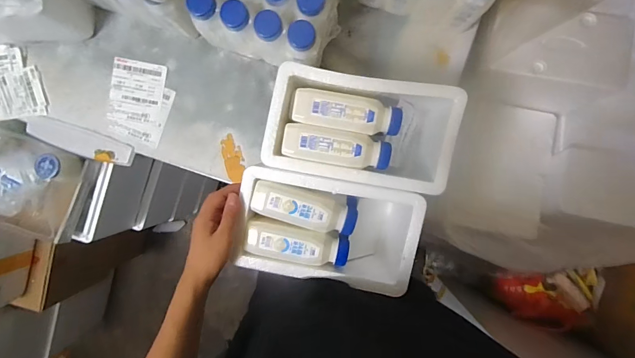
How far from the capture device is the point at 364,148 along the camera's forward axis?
50.3 cm

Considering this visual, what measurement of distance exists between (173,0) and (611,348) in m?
1.352

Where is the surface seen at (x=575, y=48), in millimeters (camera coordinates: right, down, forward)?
(489, -246, 712)

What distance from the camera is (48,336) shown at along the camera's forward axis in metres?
1.134

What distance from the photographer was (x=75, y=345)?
1.480m

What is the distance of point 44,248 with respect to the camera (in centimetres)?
89.4

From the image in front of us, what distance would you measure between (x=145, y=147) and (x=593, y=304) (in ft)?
4.196

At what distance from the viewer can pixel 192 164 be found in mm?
667

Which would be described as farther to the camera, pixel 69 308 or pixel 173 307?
pixel 69 308

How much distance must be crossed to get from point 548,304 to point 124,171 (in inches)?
47.02

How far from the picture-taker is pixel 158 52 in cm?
65.5

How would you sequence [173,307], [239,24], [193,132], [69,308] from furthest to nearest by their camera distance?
[69,308]
[193,132]
[239,24]
[173,307]

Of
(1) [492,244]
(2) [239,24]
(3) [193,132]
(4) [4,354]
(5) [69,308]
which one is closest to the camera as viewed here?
(2) [239,24]

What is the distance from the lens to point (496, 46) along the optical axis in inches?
28.12

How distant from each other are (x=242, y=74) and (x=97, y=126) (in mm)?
291

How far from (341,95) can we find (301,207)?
0.539ft

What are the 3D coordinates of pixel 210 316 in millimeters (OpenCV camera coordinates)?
(-392, 500, 1316)

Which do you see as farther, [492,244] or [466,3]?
[492,244]

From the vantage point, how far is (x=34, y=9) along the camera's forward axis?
524mm

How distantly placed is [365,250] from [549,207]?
18.02 inches

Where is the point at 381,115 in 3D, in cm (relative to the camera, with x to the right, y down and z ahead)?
(8.8, -8.7, 50.8)

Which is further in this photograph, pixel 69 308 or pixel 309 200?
pixel 69 308

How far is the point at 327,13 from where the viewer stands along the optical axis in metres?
0.538
